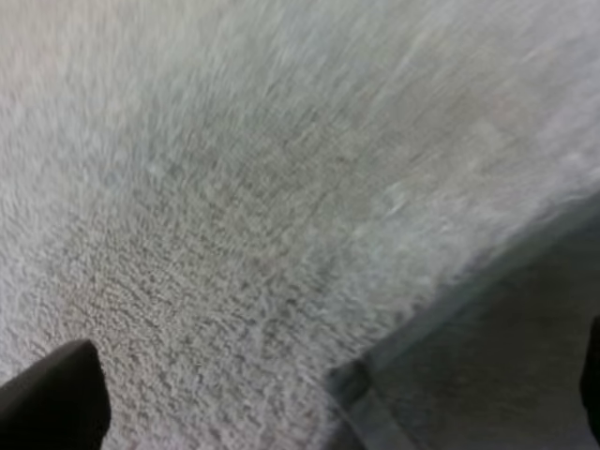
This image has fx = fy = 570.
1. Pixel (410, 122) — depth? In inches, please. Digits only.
6
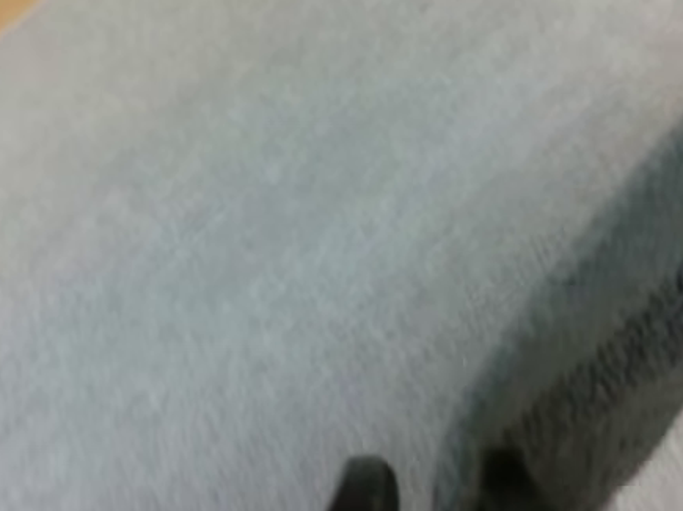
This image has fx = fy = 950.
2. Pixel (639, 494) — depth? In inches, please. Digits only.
16
